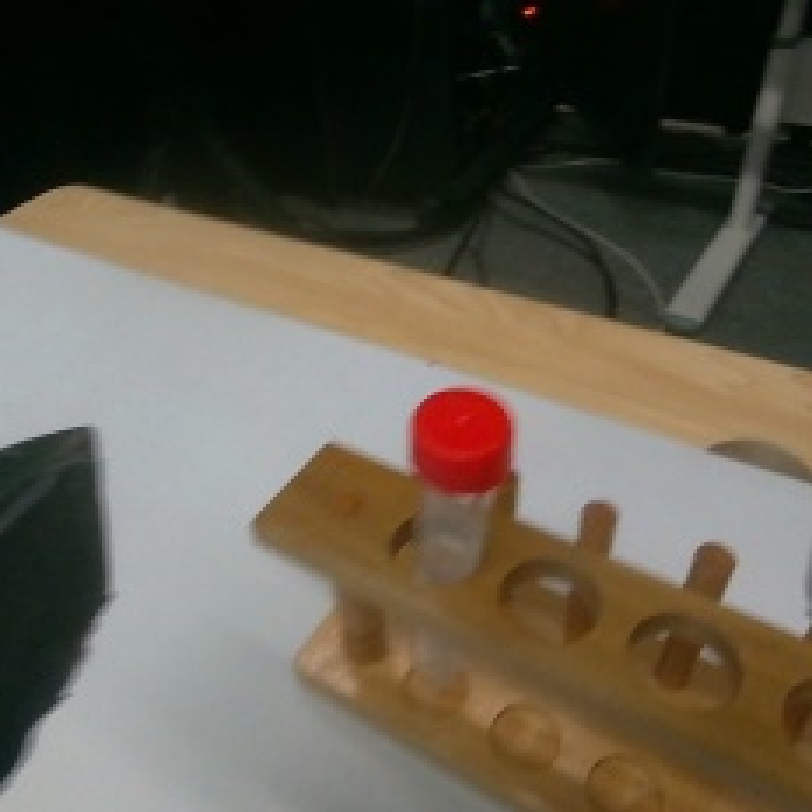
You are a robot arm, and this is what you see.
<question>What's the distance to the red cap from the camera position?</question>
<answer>About 6 in.</answer>
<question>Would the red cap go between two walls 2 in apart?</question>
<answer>Yes.</answer>
